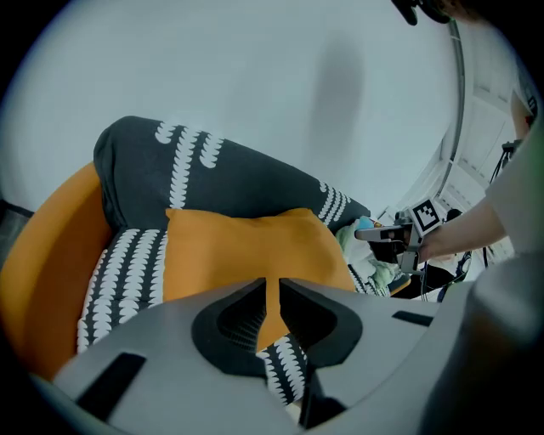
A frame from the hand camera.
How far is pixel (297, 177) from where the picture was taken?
Roughly 463 millimeters.
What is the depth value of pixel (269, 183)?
Roughly 414 millimeters.
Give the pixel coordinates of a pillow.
(247, 246)
